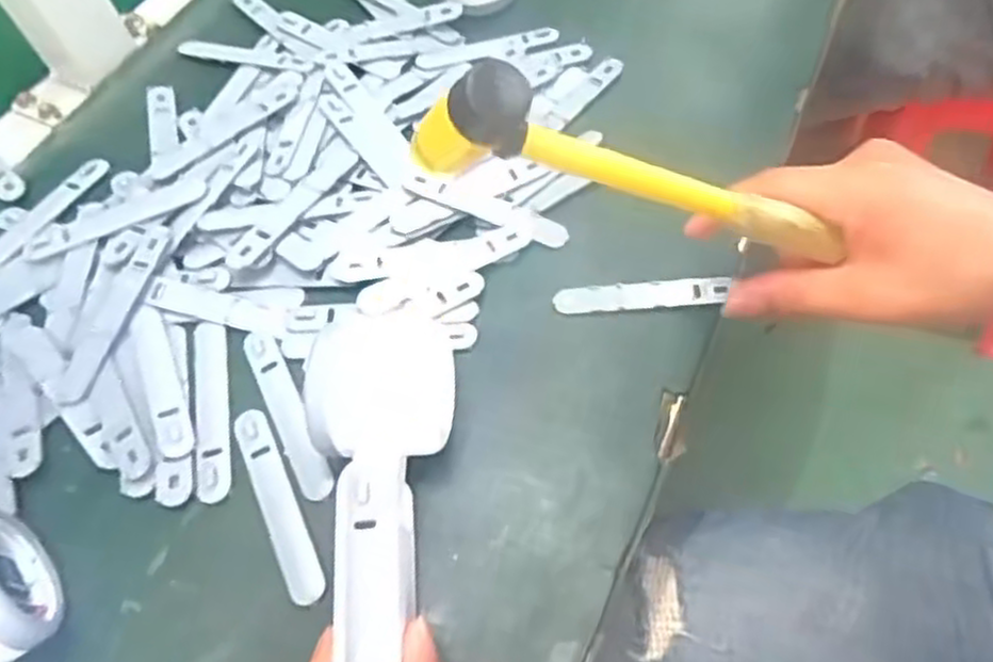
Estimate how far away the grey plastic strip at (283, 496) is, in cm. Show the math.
Edge pixels: (245, 412), (313, 604)
Physical size ~ 9.0 cm
Apparent size = sqrt((313 - 245)**2 + (604 - 412)**2) = 204 px
Focal length ~ 780 px
Distance = focal length * physical size / apparent size = 780 * 9.0 / 204 = 34.4 cm
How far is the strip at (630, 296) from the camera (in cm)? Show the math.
Edge pixels: (551, 303), (728, 290)
Physical size ~ 9.1 cm
Apparent size = sqrt((728 - 551)**2 + (303 - 290)**2) = 177 px
Distance = focal length * physical size / apparent size = 780 * 9.1 / 177 = 40.1 cm
